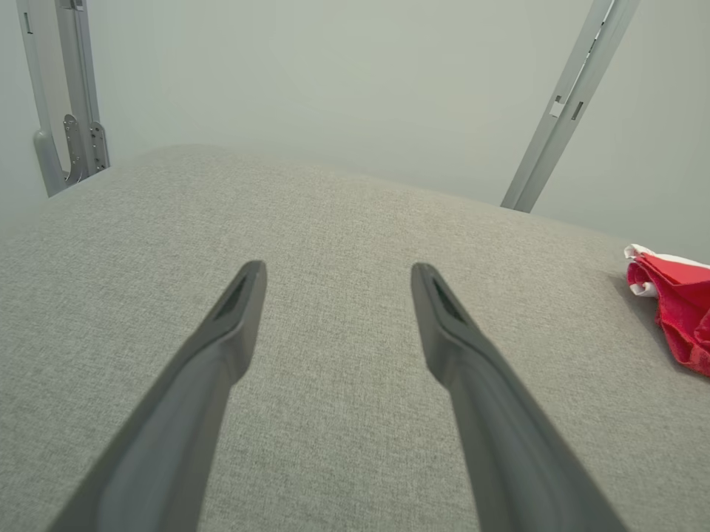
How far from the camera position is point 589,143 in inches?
29.38

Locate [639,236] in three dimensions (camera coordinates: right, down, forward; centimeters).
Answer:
(62.8, -6.5, 82.6)

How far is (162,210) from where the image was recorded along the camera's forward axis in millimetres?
322

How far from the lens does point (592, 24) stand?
632 millimetres

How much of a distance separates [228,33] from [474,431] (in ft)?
2.729

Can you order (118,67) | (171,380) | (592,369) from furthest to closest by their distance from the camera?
(118,67), (592,369), (171,380)

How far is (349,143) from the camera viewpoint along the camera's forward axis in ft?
2.564

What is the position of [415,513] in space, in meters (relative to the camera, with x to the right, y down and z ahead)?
(0.030, 0.121, 0.179)

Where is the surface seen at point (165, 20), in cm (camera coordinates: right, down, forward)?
(-38.2, -50.0, 66.9)

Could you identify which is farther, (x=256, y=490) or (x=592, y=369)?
(x=592, y=369)

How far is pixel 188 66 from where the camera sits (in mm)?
718

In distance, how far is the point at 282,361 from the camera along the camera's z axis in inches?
8.68

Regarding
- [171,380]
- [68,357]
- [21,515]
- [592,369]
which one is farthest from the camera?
[592,369]

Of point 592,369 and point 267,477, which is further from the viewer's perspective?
point 592,369

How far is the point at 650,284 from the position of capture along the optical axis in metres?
0.338

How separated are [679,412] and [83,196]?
1.725ft

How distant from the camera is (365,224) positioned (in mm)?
367

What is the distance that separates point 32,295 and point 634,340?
17.78 inches

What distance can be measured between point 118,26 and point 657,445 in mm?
1021

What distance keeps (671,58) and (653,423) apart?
2.397 ft

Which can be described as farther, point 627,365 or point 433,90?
point 433,90

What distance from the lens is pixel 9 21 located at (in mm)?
538

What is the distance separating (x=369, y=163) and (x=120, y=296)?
652 millimetres
